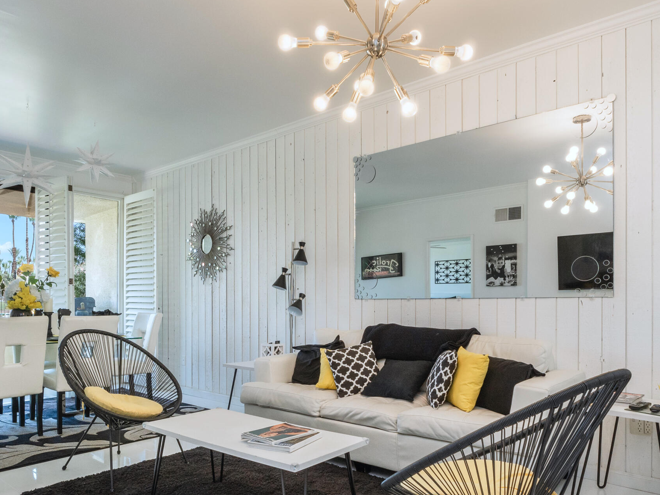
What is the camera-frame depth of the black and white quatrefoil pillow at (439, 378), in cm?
305.5
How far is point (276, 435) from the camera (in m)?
2.270
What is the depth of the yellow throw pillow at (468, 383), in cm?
297.7
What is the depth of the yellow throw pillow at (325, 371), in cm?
365.6
